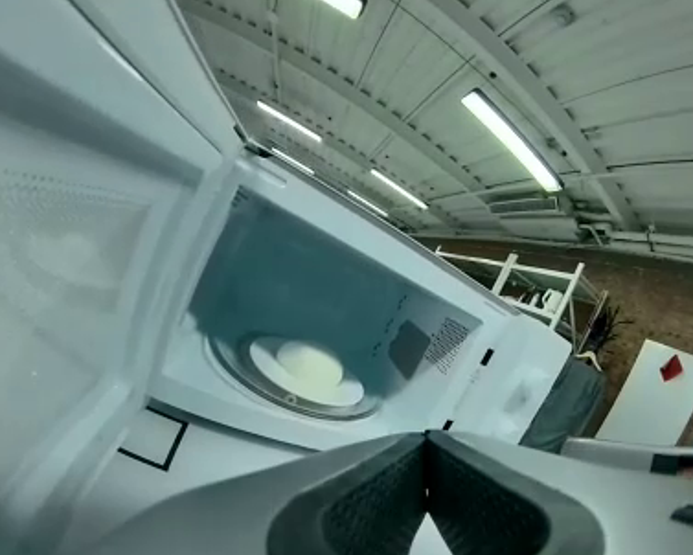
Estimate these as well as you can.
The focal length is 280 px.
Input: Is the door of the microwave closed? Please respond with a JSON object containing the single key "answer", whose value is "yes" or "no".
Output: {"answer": "no"}
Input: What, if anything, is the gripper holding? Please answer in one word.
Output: Nothing
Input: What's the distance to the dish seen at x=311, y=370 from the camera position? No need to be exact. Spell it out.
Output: thirty-three centimetres
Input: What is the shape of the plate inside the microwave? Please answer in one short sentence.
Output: The plate is round.
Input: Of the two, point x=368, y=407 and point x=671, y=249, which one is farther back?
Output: point x=671, y=249
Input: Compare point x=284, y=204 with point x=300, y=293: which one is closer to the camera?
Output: point x=284, y=204
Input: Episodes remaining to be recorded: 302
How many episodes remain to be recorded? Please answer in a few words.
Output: 302 episodes
